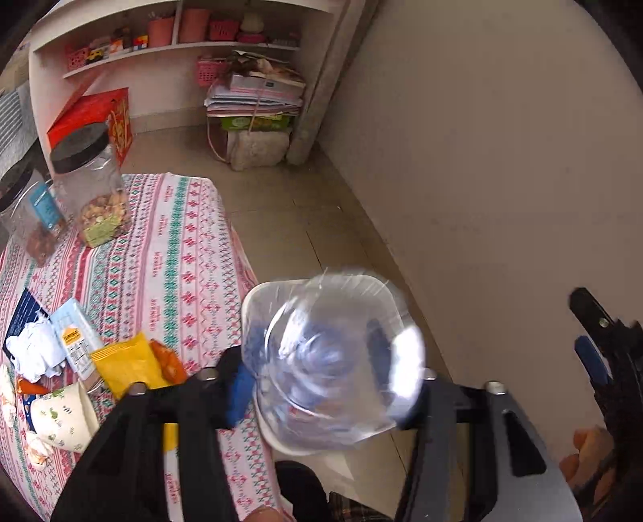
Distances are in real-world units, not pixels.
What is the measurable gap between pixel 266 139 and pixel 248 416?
0.81 m

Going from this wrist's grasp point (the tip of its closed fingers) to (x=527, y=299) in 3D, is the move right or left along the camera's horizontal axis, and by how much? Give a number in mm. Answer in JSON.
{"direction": "right", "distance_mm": 401}

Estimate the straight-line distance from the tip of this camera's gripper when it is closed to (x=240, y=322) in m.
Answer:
0.19

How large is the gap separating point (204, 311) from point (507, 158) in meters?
0.57

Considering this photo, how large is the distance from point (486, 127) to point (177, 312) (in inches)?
24.51

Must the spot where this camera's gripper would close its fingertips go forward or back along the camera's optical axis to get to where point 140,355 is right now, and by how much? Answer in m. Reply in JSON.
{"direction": "forward", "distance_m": 0.077}

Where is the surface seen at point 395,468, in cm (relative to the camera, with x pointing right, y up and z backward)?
(19.5, -50.5, -43.2)

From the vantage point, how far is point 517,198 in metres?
0.34

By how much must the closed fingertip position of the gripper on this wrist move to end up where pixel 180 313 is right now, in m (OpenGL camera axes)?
(-0.168, -0.025, -0.138)

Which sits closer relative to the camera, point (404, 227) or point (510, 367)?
point (510, 367)

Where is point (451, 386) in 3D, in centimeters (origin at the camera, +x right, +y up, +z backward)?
(4.7, -4.2, -6.9)

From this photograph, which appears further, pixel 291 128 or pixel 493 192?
pixel 291 128

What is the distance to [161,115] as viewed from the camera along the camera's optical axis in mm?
832

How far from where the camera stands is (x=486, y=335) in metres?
0.43

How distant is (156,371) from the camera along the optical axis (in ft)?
0.69

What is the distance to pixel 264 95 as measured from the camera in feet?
2.12

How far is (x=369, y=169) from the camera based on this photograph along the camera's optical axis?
69.9cm

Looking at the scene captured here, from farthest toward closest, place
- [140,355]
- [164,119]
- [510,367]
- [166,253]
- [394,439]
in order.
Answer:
[164,119] → [394,439] → [510,367] → [166,253] → [140,355]

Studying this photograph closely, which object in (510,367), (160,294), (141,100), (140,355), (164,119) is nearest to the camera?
(140,355)

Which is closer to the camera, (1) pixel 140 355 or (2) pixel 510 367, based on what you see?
(1) pixel 140 355

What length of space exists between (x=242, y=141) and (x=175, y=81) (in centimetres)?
54.9

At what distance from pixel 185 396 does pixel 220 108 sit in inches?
32.43

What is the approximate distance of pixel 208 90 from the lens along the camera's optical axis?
635 mm

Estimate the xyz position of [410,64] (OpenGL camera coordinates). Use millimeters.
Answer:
(250, 532, -456)

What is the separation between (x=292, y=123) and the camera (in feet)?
2.55

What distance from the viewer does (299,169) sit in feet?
3.00

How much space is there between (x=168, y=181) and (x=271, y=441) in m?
0.43
